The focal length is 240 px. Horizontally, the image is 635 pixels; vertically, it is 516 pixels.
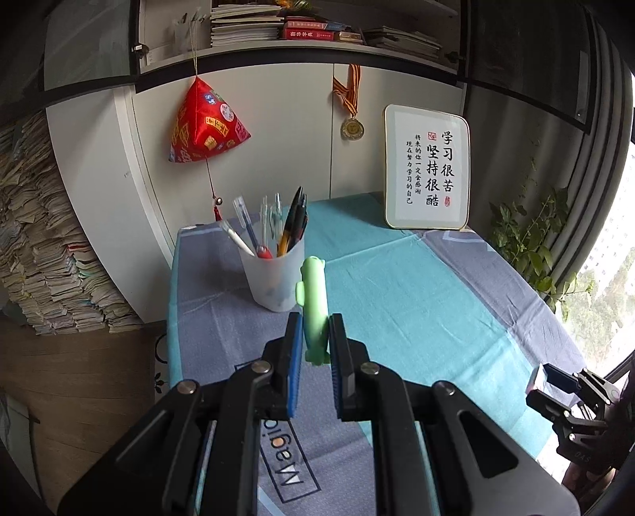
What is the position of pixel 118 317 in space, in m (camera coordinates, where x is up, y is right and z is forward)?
(-0.245, -0.848, 0.748)

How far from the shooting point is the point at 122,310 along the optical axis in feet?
2.414

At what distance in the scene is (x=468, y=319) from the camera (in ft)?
0.948

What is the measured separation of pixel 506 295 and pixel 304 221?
13.77 inches

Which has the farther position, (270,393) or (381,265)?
(381,265)

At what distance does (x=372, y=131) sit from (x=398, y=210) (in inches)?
14.40

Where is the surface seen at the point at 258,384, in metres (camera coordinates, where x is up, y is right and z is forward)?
(-0.041, -0.020, 0.070)

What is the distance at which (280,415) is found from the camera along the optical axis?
2.50 inches

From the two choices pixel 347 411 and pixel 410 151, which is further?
pixel 410 151

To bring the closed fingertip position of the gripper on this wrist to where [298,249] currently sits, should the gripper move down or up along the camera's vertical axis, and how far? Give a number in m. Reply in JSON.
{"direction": "up", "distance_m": 0.046}

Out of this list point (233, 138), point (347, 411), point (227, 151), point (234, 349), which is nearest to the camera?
point (347, 411)

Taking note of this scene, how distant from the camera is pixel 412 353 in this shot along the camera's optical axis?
0.848ft

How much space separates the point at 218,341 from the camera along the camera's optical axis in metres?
0.264

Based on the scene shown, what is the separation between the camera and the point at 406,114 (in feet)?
1.221

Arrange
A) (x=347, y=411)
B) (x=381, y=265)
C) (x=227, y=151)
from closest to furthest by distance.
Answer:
1. (x=347, y=411)
2. (x=381, y=265)
3. (x=227, y=151)

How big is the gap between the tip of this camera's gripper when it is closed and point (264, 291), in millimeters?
163

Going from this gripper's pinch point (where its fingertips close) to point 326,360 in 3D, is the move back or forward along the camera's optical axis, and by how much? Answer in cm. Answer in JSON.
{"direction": "back", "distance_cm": 1.8}

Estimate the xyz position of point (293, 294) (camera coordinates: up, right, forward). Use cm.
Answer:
(-4.3, -3.1, 29.6)

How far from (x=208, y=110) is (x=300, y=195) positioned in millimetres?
337

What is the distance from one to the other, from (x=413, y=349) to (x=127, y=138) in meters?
0.704

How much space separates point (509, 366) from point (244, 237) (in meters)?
0.380

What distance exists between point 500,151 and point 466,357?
0.793 meters

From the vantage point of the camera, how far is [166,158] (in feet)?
1.620

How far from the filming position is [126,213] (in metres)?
0.479

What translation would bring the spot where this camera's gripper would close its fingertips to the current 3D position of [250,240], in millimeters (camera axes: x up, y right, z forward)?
(56, -77, 139)

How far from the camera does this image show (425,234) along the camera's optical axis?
426mm

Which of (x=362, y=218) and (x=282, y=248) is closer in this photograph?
(x=282, y=248)
